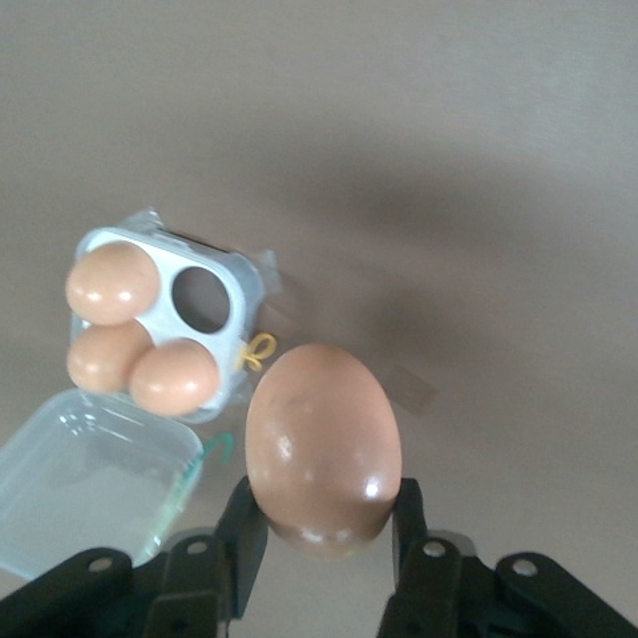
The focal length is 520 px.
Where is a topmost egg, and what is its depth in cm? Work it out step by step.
Location: (113, 282)
Edges: (70, 305), (154, 263)
Size in pixels = sqrt((154 - 70)^2 + (305 - 263)^2) = 94 px
True size: about 4.8 cm
Depth = focal length * true size / size in pixels = 520 * 4.8 / 94 = 26.6 cm
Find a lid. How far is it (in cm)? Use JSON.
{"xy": [137, 481], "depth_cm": 34.8}
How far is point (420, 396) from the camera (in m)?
0.309
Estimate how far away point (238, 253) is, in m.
0.305
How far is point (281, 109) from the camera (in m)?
0.273
